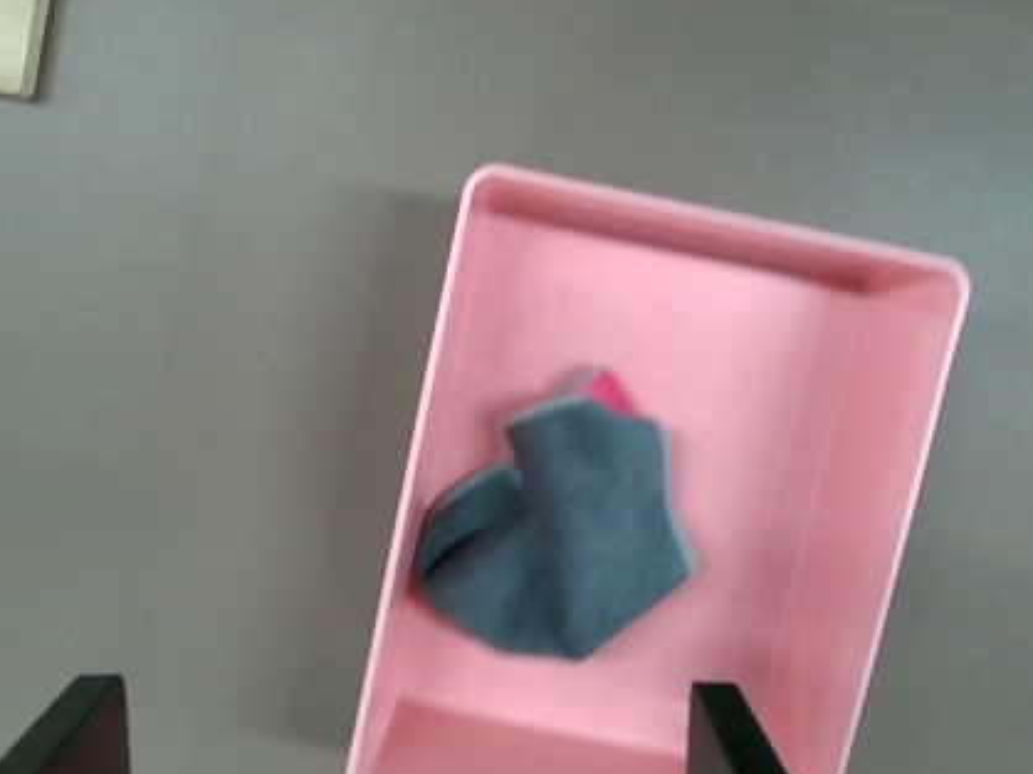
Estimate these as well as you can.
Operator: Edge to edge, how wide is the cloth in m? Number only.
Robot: 0.160
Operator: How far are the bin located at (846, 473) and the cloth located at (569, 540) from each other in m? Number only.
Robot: 0.158
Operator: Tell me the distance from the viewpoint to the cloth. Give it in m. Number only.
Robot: 0.533
